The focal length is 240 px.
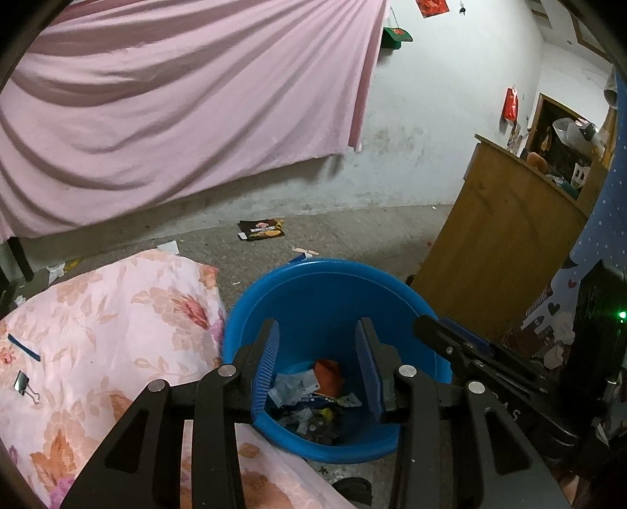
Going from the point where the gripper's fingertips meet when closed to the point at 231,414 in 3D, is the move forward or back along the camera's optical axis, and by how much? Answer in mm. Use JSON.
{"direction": "back", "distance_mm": 71}

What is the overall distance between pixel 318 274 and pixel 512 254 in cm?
53.2

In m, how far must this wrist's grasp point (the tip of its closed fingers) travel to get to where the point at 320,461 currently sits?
0.137

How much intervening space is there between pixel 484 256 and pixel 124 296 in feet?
2.497

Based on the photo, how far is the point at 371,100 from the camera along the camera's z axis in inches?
37.98

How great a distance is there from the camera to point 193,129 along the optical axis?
2.203 ft

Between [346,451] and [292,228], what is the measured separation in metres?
1.069

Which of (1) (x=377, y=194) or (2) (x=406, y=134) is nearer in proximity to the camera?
(2) (x=406, y=134)

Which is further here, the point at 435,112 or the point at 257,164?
the point at 435,112

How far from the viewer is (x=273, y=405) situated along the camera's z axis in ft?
1.230

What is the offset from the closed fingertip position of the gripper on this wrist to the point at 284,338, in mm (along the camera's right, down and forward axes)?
(-49, 86, 246)

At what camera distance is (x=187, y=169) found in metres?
0.732

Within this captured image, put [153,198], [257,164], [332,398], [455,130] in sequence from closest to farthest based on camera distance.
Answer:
[332,398] < [153,198] < [257,164] < [455,130]

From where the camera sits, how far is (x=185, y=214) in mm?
937

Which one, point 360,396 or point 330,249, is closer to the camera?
point 360,396

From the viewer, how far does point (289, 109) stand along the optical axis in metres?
0.781

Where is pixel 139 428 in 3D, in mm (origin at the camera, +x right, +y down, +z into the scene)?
(-52, 49, 44)

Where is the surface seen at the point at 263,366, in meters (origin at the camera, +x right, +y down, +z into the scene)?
(-0.019, 0.038, 0.083)

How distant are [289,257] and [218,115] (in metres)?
0.638

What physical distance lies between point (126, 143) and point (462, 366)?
3.206ft

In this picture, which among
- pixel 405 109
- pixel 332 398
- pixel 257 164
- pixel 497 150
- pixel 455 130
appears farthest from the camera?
pixel 455 130

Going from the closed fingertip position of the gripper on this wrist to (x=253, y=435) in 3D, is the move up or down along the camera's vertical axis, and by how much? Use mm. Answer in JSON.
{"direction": "down", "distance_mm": 104}

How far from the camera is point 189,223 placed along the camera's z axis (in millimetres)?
976

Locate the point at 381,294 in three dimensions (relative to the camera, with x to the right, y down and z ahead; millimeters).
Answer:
(95, 43, 332)

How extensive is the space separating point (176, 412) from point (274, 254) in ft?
3.137

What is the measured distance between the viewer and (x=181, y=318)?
0.668 feet

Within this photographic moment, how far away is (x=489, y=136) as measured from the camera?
5.129 ft
